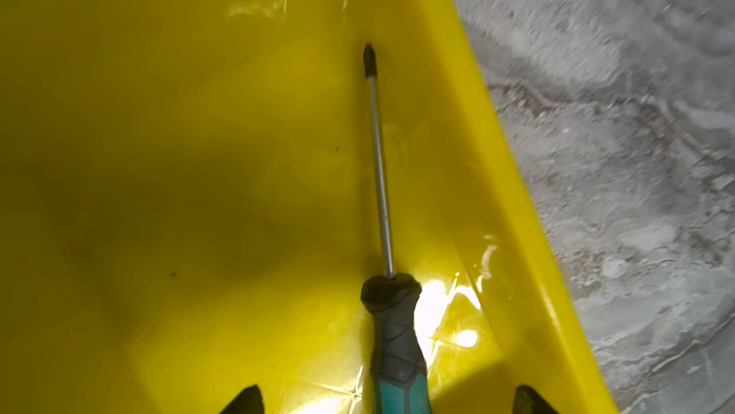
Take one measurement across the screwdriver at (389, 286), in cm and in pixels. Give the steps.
True size ≈ 2.6 cm
Endpoints: (362, 288), (419, 284)
Size in the image = √((419 - 362)² + (288 - 284)²) = 57 px
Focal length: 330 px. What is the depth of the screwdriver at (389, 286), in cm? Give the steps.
Distance from the camera = focal length · true size / size in the image = 330 · 2.6 / 57 = 15.1 cm
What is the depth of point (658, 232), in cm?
20.0
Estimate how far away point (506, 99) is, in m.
0.18
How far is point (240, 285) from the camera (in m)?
0.16
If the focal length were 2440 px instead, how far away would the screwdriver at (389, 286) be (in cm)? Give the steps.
Distance from the camera = focal length · true size / size in the image = 2440 · 2.6 / 57 = 111.3 cm
